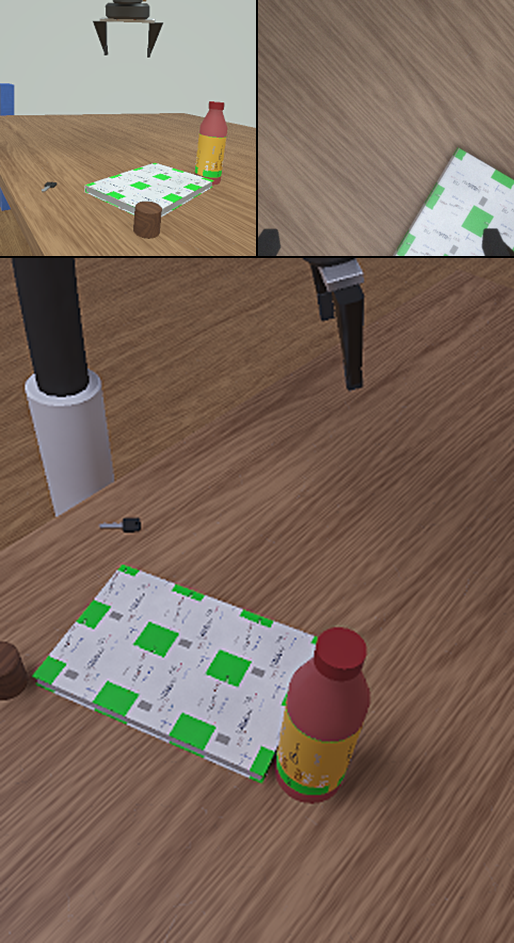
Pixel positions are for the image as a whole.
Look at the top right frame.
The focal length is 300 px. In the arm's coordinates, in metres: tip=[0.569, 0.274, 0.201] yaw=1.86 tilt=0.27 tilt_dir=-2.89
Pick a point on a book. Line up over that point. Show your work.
Book: at (473, 209)
Going straight down, the gripper lands at: (394, 153)
Gap right in the picture: about 0.094 m
Gap up in the picture: about -0.066 m
Picture right, in the arm's axes = (cos(yaw), sin(yaw)) = (cos(1.86), sin(1.86)) = (-0.285, 0.958)
Picture up, in the arm's axes = (-sin(yaw), cos(yaw)) = (-0.958, -0.285)
Move = gap right * picture right + gap up * picture up = 0.094 * (-0.285, 0.958) + (-0.066) * (-0.958, -0.285) = (0.036, 0.109) m
Target = tip + move = (0.569, 0.274) + (0.036, 0.109) = (0.605, 0.383) m
Distance to move = sqrt(0.036^2 + 0.109^2) = 0.115 m
Already lined up (within 0.02 m)? 0.115 >= 0.02, so no
